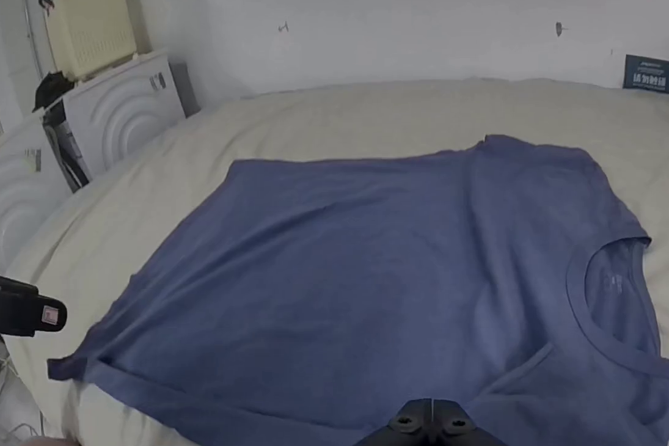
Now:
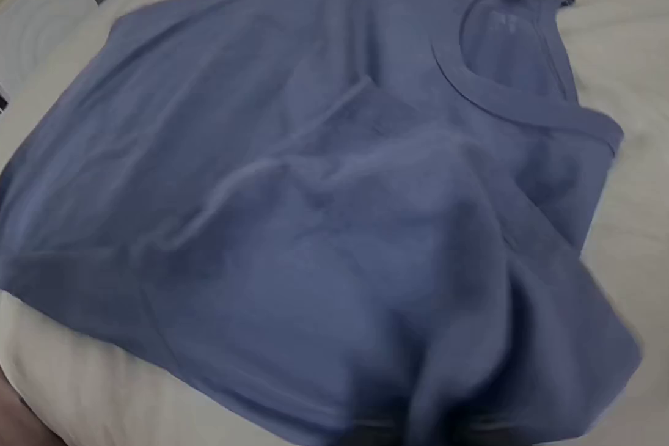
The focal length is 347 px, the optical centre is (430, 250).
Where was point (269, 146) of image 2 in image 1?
[470, 373]
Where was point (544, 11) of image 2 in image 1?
[634, 260]
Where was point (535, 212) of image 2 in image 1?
[642, 425]
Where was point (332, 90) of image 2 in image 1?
[510, 334]
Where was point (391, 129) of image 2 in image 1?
[557, 372]
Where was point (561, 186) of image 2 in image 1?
[657, 413]
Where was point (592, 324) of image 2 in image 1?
out of view
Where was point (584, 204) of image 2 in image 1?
[665, 416]
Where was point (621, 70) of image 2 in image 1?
out of view
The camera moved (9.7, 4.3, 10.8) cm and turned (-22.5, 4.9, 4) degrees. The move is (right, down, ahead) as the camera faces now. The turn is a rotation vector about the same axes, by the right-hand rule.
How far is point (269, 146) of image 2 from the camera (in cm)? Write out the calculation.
Match in image 1: (470, 373)
Lens distortion: too large to triangulate
Depth ≈ 16.6 cm
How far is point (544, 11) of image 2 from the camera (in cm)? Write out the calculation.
Match in image 1: (634, 260)
Lens distortion: too large to triangulate
Depth ≈ 20.3 cm
